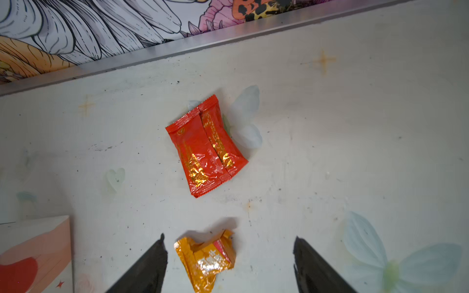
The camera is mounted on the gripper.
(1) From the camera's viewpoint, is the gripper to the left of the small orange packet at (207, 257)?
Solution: No
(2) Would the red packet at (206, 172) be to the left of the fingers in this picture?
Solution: Yes
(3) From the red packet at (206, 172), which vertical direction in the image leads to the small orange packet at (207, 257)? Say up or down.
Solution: Down
